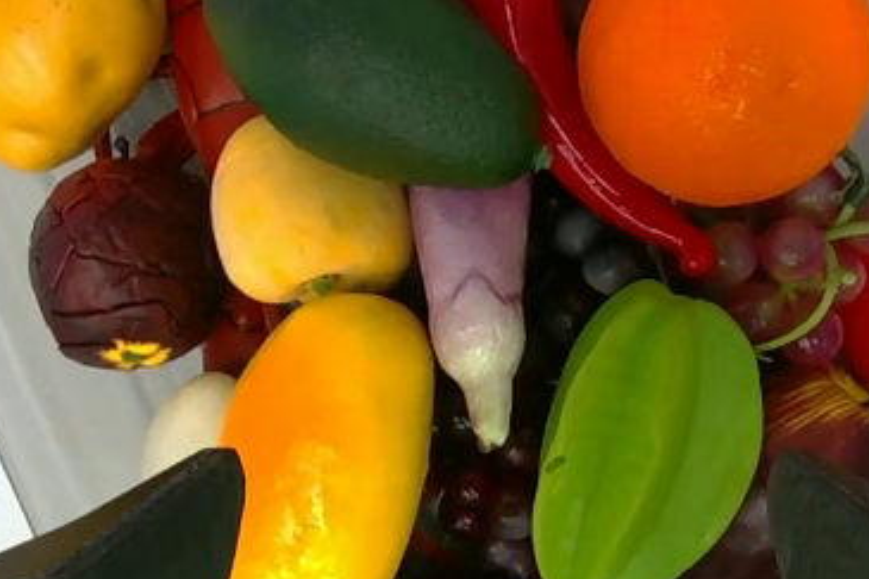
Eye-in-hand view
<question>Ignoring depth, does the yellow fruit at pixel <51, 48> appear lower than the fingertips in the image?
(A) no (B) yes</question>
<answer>(A) no</answer>
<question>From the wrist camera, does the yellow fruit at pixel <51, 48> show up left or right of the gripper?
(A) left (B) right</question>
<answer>(A) left</answer>
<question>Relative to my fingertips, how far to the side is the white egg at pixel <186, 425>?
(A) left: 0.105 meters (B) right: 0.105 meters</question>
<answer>(A) left: 0.105 meters</answer>
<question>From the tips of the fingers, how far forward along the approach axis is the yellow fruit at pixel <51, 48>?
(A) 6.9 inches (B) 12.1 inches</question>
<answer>(A) 6.9 inches</answer>
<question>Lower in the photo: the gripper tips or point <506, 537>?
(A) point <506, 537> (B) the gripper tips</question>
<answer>(A) point <506, 537></answer>
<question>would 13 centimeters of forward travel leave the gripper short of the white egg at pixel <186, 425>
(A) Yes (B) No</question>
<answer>(B) No</answer>
